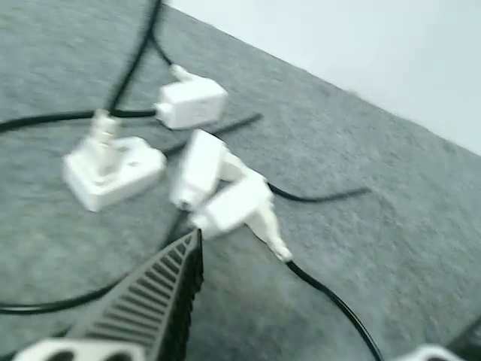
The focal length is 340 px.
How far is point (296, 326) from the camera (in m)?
0.203
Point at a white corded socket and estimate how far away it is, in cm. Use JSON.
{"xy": [107, 169], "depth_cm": 17.7}
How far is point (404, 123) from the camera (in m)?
0.461
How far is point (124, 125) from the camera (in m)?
0.240
